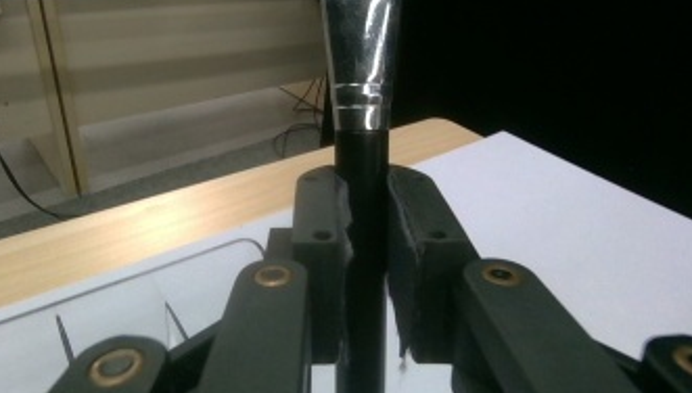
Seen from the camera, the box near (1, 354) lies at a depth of 15.2 cm.
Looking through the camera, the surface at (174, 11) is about 132.3 cm away.
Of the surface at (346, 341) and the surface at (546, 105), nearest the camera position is the surface at (346, 341).
